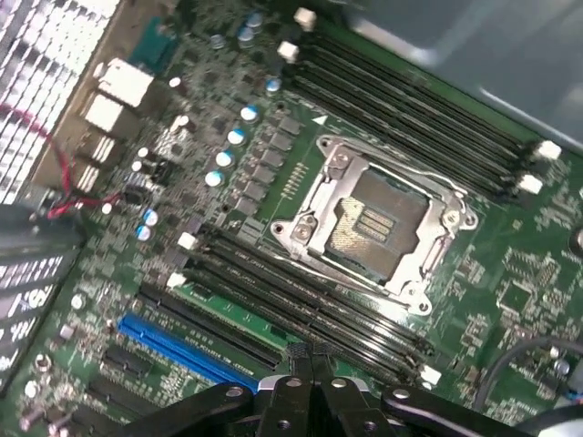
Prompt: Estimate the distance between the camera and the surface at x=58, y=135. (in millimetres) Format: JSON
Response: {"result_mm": 175}

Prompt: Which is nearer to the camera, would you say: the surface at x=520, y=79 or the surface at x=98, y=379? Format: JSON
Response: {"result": "surface at x=520, y=79"}

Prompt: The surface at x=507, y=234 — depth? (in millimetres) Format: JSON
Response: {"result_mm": 207}

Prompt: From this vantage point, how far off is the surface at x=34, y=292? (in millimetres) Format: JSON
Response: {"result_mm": 190}

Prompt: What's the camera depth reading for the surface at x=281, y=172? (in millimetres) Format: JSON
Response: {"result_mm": 208}

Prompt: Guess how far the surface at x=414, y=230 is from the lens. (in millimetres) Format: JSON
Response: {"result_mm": 205}

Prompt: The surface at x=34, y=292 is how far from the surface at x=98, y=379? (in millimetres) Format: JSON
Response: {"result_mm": 63}

